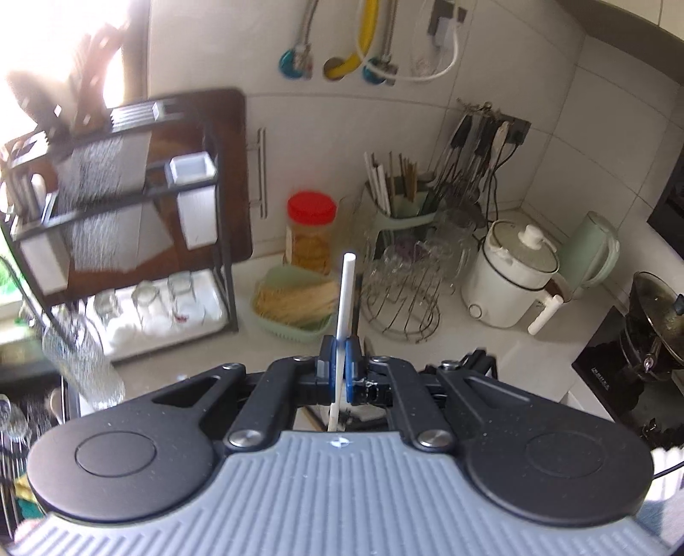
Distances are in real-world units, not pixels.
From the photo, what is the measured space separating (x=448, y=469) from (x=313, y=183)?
0.611 m

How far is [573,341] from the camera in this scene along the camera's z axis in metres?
0.657

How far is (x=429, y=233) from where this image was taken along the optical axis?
27.98 inches

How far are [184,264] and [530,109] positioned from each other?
1.040 metres

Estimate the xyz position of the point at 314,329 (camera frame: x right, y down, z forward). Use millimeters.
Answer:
(-45, 100, 528)

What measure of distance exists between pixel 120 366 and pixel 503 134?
89.5 cm

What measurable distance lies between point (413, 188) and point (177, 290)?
49.1 cm

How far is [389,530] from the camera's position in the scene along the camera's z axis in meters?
0.036

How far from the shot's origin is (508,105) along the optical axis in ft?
2.426

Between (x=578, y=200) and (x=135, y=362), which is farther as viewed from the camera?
(x=578, y=200)

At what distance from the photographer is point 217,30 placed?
0.342 meters

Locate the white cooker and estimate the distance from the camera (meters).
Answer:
[513, 278], 0.561 meters

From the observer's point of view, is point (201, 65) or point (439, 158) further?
point (439, 158)

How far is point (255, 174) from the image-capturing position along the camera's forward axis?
50.7 centimetres

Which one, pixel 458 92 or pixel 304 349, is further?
pixel 458 92

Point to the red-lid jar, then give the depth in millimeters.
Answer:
[311, 231], 580 millimeters

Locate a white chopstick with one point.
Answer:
(345,295)

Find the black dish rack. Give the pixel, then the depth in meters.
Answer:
(128, 199), 0.291 meters

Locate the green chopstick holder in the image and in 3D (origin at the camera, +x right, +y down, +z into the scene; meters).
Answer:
(398, 214), at (0.120, -0.117, 0.672)

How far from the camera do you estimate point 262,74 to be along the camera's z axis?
42.6cm

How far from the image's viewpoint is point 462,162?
2.351 ft

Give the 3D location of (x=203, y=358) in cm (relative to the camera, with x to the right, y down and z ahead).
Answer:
(-23.1, 14.8, 48.6)
